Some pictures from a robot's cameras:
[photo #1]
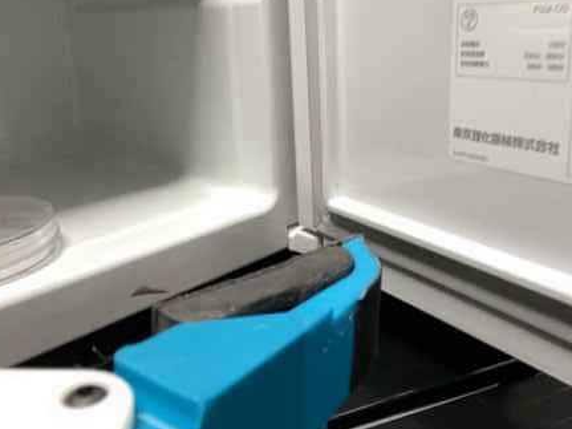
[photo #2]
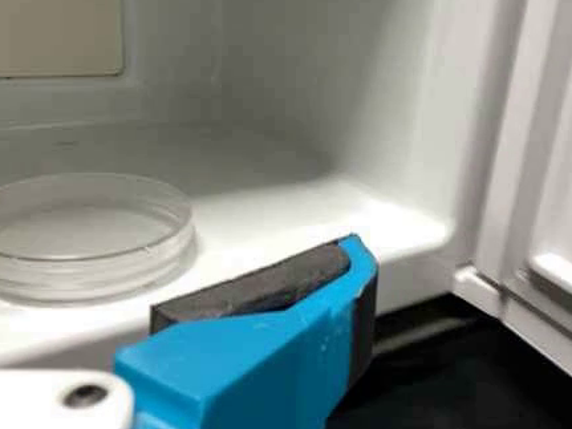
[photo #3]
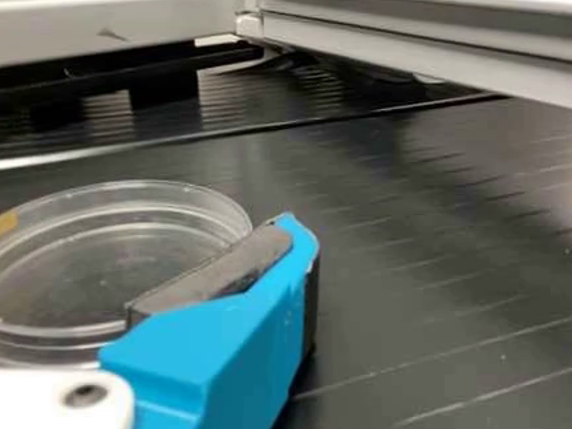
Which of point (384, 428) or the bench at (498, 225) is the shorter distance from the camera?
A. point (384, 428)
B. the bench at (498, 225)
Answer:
A
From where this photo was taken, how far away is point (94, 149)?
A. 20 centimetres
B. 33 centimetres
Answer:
B
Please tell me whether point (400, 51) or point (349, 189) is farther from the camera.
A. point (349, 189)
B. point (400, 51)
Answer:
B
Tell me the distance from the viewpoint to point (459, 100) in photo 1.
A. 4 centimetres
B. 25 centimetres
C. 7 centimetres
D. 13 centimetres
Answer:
B
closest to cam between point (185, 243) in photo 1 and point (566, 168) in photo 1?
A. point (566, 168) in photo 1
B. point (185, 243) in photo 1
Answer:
A
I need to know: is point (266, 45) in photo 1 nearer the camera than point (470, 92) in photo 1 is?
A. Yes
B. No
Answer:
B
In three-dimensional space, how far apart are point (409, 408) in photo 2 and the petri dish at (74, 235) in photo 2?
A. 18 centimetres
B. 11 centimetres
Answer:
A
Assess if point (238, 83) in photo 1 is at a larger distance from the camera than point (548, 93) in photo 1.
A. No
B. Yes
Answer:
B
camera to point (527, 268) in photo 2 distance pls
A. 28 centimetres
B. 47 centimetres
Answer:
A
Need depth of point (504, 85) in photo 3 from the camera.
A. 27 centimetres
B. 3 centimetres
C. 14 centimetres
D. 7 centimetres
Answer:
A
